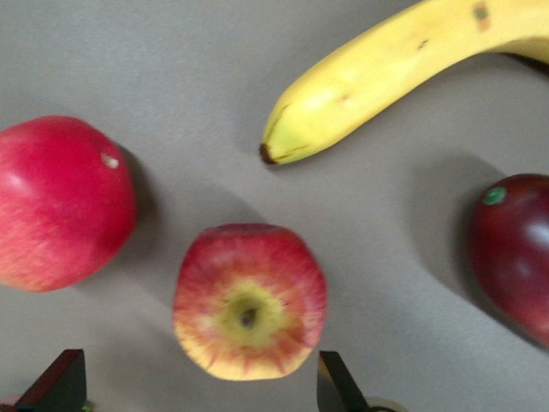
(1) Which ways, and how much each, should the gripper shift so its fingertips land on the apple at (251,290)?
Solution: 2.0cm right, then 3.7cm up, then 0.7cm back.
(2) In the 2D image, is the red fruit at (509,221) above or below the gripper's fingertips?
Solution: Above.
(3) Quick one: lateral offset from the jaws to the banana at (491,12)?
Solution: 12.2cm right.
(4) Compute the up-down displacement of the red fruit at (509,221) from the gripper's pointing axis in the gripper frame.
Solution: 6.2cm up.
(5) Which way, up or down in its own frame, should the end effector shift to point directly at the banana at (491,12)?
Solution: Up.
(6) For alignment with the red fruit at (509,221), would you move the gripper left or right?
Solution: Right.
